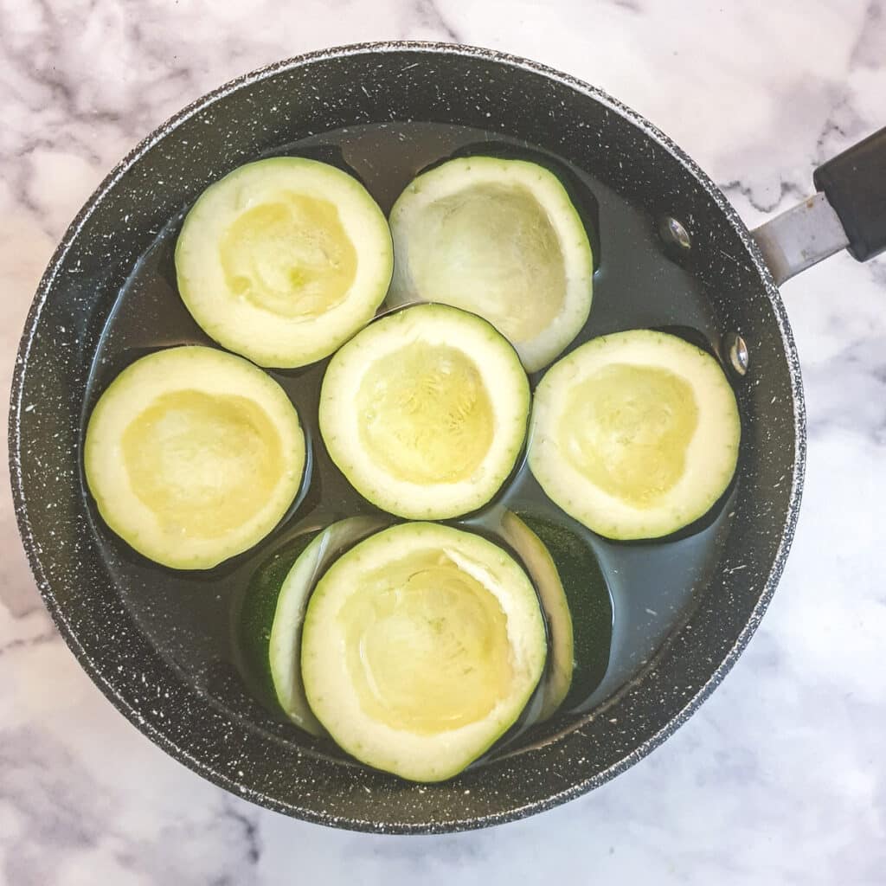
Report the depth value at the zucchini slice seen at (421, 649). A rough figure will do.
approximately 452 mm
How far away does the pan rim seen at (170, 741) sit from the point where this was shot? A rough figure will do.
approximately 428 mm
Estimate how far from the lens the spot at (381, 253) is. A rough figure will do.
approximately 441 mm
For this image, determine the depth of the spot at (426, 223). A rough figure will do.
approximately 452 mm
Estimate the camera's range to the spot at (769, 729). A rough figure will do.
approximately 472 mm
How far off is the spot at (882, 468) from whoever took this picture? A rough figure will do.
approximately 472 mm
What's the straight distance from the pan rim seen at (170, 741) over to the zucchini slice seen at (421, 649)? A rough figure will do.
approximately 82 mm
